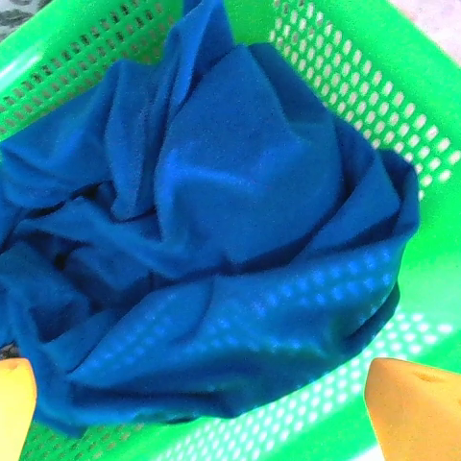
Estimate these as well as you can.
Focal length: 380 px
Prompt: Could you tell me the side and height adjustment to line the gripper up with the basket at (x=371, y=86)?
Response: 85 millimeters to the right / 58 millimeters up.

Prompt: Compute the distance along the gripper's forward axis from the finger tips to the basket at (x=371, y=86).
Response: 127 millimeters.

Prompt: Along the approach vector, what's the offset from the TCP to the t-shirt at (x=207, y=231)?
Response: 96 millimeters.

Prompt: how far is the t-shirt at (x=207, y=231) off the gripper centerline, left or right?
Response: 5 millimeters to the right.

